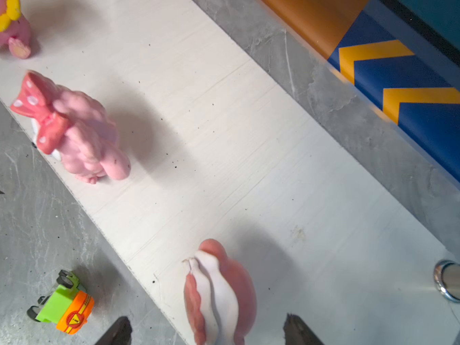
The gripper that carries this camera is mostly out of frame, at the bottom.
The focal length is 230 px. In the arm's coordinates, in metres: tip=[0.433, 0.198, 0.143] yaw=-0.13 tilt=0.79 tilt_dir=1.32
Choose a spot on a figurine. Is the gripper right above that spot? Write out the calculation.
Figurine: pixel (218, 302)
Going straight down, the gripper lands at: (203, 322)
Gap right in the picture ≈ 0.006 m
Gap up in the picture ≈ 0.008 m
Picture right, in the arm's axes = (cos(yaw), sin(yaw)) = (cos(-0.13), sin(-0.13)) = (0.992, -0.130)
Picture up, in the arm's axes = (-sin(yaw), cos(yaw)) = (0.130, 0.992)
Move = gap right × picture right + gap up × picture up = 0.006 × (0.992, -0.130) + 0.008 × (0.130, 0.992) = (0.007, 0.007) m
Target = tip + move = (0.433, 0.198) + (0.007, 0.007) = (0.440, 0.205) m
Distance to move = √(0.007² + 0.007²) = 0.010 m
Lined up (within 0.02 m)? 0.010 < 0.02, so yes
